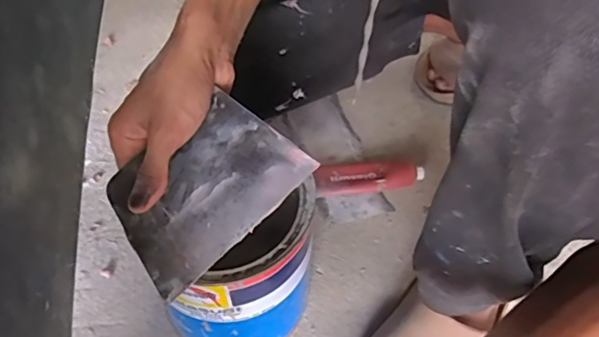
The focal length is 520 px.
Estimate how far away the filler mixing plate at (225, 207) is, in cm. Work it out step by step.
Opposite edges: (159, 293), (311, 157)
True size ≈ 14.7 cm
Size in the image = √((311 − 159)² + (293 − 157)²) = 204 px
Distance from the camera = focal length × true size / size in the image = 520 × 14.7 / 204 = 37.5 cm
